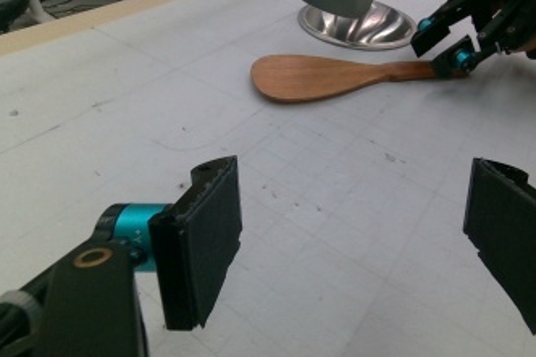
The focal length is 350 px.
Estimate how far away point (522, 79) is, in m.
0.369
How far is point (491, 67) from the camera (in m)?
0.385
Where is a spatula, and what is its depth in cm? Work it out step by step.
Position in the image: (325, 78)
Edges: (251, 79), (415, 79)
Span in pixels = 415 - 251 = 164 px
Actual span ≈ 15.8 cm
Distance from the camera = focal length * actual span / span in pixels = 350 * 15.8 / 164 = 33.7 cm
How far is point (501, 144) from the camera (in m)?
0.286
